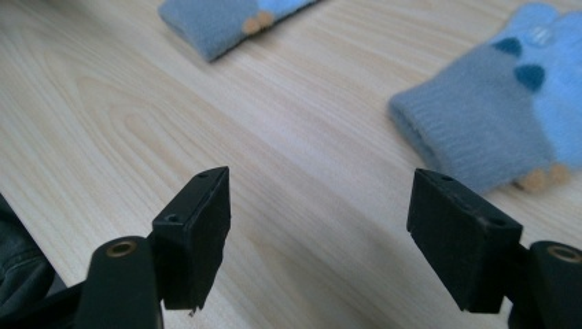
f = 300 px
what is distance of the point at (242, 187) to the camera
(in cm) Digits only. 14.1
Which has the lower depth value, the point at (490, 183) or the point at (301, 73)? point at (490, 183)
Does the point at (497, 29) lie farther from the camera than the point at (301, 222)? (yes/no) Yes.
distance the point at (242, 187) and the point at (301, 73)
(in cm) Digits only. 7.3
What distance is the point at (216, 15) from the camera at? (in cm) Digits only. 17.4
